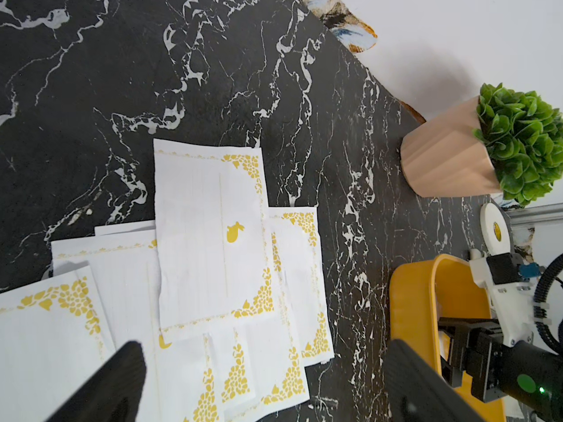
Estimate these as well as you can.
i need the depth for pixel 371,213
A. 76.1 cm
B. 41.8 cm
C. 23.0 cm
B. 41.8 cm
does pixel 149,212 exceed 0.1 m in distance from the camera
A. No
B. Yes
B. Yes
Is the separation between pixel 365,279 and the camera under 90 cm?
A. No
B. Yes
B. Yes
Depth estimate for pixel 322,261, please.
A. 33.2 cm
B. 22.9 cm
A. 33.2 cm
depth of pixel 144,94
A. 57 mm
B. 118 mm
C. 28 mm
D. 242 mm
D. 242 mm
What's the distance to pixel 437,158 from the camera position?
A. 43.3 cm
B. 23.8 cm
A. 43.3 cm
